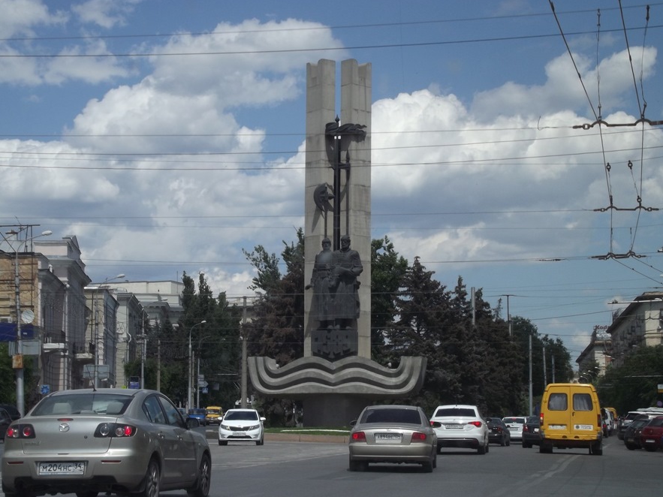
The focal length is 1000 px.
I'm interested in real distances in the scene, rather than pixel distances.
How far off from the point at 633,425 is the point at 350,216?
20.0 m

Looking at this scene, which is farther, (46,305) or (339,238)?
(46,305)

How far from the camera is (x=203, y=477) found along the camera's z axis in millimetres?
14395

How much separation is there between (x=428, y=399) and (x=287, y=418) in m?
11.2

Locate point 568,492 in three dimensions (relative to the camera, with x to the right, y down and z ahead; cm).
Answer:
(393, 405, 1662)

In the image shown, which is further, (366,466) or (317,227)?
(317,227)

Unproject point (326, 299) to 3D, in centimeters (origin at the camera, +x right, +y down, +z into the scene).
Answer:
(-25, 287, 5601)

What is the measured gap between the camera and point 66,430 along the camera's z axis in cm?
1177

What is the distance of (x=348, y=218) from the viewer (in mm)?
57419

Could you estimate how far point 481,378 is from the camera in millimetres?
77622

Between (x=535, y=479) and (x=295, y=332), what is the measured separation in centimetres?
5754

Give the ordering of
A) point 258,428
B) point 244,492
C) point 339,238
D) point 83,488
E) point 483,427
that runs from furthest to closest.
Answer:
point 339,238 > point 258,428 > point 483,427 > point 244,492 > point 83,488

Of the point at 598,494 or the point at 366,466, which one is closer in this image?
the point at 598,494

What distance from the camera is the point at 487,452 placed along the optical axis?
111 feet

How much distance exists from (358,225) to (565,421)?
87.6 feet

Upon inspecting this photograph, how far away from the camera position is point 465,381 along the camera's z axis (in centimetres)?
7806

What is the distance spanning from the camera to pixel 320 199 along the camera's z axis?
57341mm

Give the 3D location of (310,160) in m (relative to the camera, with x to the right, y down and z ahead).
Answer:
(-1.23, -5.15, 58.58)

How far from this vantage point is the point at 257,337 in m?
79.7

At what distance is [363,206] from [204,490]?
44.2 m

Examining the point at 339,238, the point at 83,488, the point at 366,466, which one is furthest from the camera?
the point at 339,238

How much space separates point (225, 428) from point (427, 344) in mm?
39189

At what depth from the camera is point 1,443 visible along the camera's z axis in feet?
138
